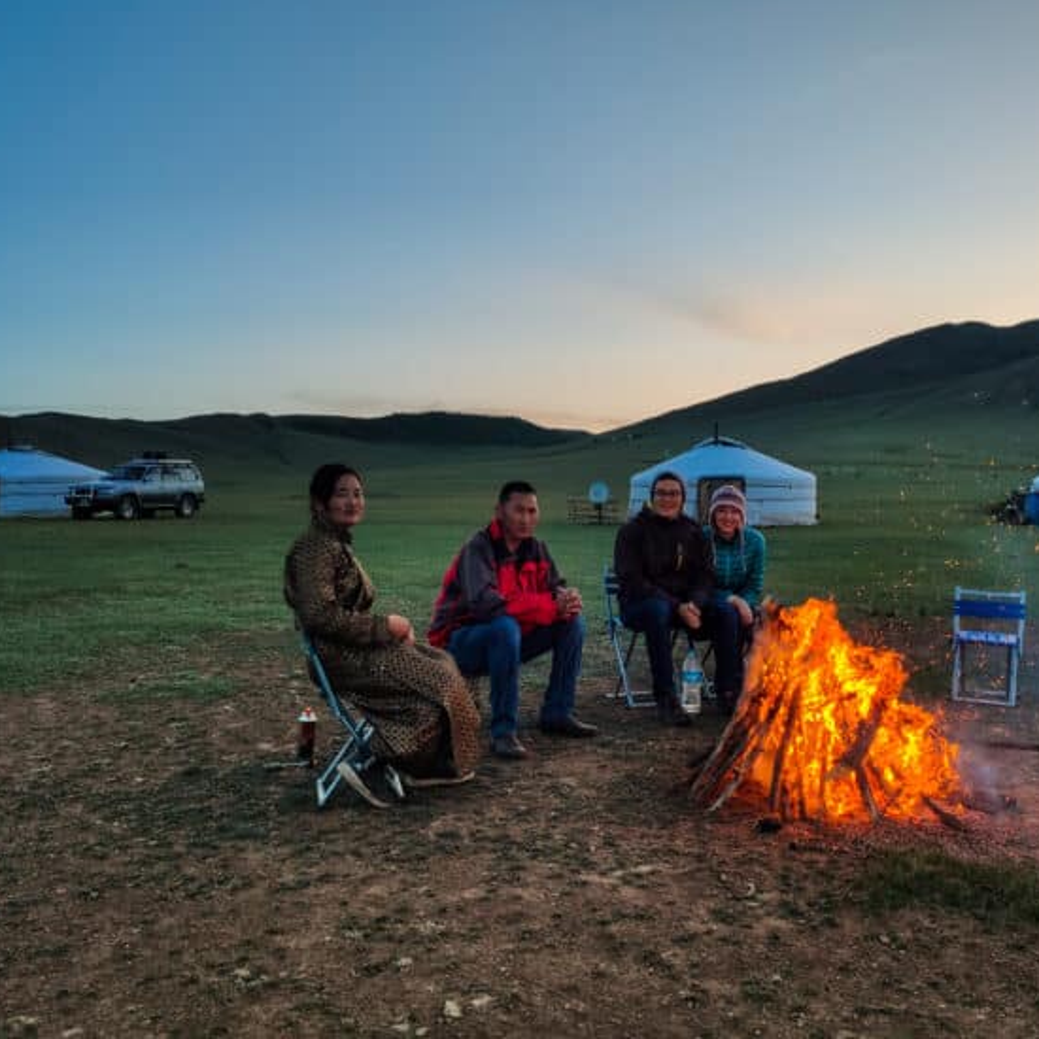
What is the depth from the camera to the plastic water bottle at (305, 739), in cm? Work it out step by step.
Opposite edges: (308, 706), (304, 764)
True size parallel to the image plane ~ 29.8 cm
Apparent size = sqrt((308 - 304)**2 + (764 - 706)**2) = 58 px
Focal length ~ 1020 px
Distance from the camera = focal length * true size / apparent size = 1020 * 29.8 / 58 = 524.1 cm
